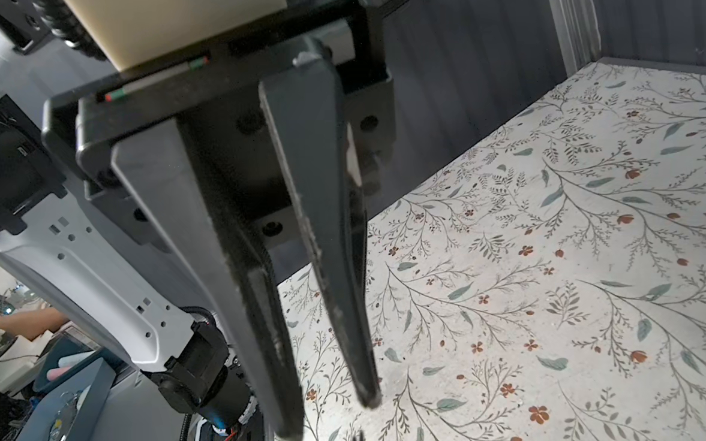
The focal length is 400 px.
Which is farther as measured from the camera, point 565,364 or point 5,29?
point 565,364

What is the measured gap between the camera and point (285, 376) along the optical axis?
3.78 inches

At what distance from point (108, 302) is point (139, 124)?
363 millimetres

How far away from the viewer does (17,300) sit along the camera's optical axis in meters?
1.112

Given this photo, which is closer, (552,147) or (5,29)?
(5,29)

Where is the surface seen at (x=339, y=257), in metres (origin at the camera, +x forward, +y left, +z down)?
(0.095, 0.003, 0.009)

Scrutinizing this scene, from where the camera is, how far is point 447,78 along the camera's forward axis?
753 millimetres

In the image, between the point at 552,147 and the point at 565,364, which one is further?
the point at 552,147

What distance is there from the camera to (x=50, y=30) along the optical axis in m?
0.197

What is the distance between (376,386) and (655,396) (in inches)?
12.67

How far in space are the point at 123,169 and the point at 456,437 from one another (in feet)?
1.166

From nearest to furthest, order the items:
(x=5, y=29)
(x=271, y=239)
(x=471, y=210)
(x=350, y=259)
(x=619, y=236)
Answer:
(x=350, y=259)
(x=271, y=239)
(x=5, y=29)
(x=619, y=236)
(x=471, y=210)

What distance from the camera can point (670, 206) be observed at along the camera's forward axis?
41.6 cm

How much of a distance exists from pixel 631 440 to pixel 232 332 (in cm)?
33.1

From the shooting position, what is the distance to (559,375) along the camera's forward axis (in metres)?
0.348

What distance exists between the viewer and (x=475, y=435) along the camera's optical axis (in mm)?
347

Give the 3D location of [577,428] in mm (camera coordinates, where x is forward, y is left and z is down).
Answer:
(308, -182, 158)

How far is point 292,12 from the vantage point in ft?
0.426

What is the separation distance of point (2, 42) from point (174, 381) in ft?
1.147

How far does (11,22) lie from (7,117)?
0.646 ft

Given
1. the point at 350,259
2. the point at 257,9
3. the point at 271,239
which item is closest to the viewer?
the point at 350,259

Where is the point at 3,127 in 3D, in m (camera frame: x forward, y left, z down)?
(0.351, 0.291, -0.071)

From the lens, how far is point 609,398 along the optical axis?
31.2cm
